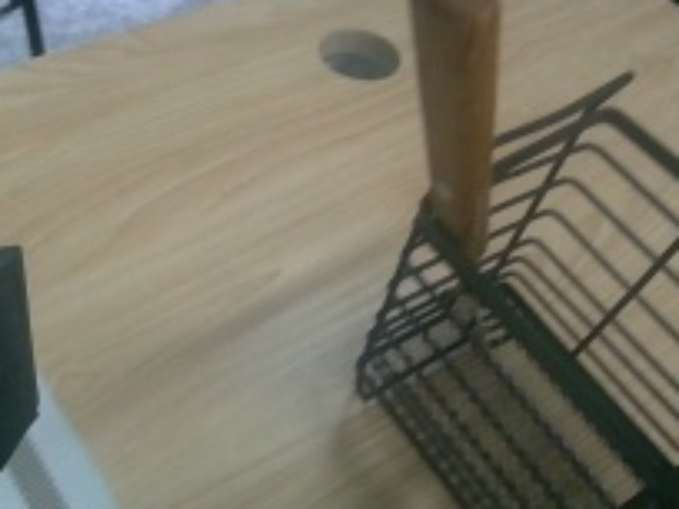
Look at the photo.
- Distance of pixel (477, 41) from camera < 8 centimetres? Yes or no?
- no
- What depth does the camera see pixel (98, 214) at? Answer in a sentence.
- It's 33.0 centimetres away.
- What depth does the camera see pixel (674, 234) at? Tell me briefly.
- Approximately 38.6 centimetres.
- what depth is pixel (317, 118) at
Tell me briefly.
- 39.7 centimetres, roughly.
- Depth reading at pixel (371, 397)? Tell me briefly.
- 29.6 centimetres or so.
